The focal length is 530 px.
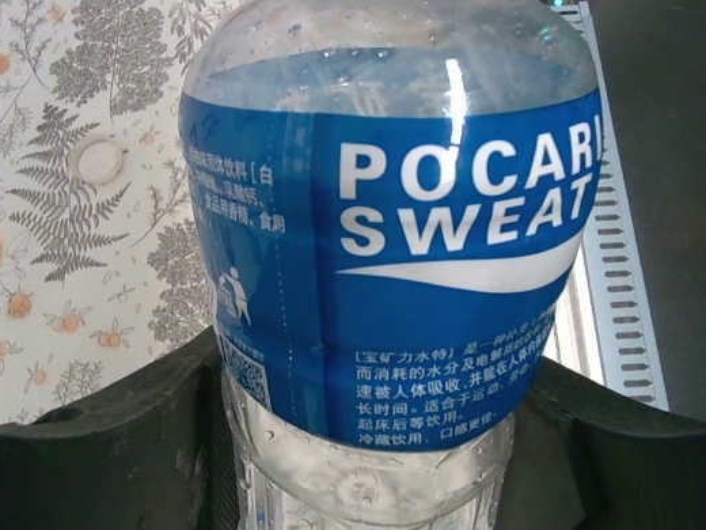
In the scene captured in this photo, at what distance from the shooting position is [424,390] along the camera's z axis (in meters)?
0.07

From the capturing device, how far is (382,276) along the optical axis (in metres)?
0.06

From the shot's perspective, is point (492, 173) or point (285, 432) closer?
point (492, 173)

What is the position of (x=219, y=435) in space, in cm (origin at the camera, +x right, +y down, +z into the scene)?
(-2.6, 3.3, 10.5)

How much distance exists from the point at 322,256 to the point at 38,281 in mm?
417

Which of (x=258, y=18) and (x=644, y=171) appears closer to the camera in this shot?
(x=258, y=18)

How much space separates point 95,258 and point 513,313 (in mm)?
400

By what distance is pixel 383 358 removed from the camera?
67mm

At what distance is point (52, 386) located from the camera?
0.38 metres

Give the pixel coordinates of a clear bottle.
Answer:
(390,235)

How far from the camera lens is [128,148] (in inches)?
16.96

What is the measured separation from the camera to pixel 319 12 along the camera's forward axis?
70mm

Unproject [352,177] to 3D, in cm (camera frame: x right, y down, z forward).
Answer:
(0.0, -1.0, 5.9)

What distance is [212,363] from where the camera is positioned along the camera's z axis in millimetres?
103

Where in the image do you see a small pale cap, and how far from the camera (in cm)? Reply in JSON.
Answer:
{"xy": [97, 161], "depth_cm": 42.9}

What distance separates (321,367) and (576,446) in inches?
1.32

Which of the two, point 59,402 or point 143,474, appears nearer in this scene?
point 143,474

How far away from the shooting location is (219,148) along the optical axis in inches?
2.55
